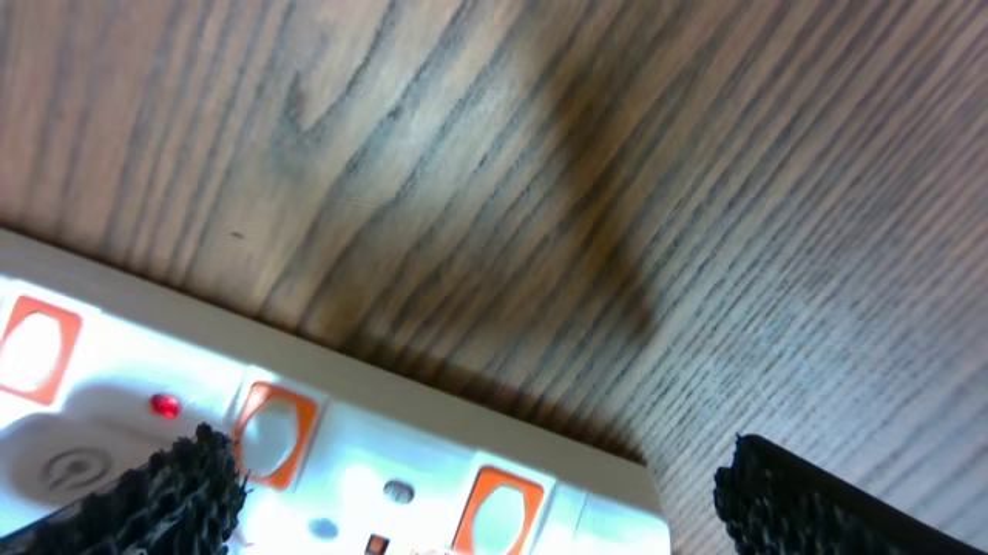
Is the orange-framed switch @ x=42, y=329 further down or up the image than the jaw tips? up
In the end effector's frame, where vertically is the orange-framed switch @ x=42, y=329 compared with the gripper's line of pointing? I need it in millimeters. 14 up
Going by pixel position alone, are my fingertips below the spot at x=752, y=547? nope
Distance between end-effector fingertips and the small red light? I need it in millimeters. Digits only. 73
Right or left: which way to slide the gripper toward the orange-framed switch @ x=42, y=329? left
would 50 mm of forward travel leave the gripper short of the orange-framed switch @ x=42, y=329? nope
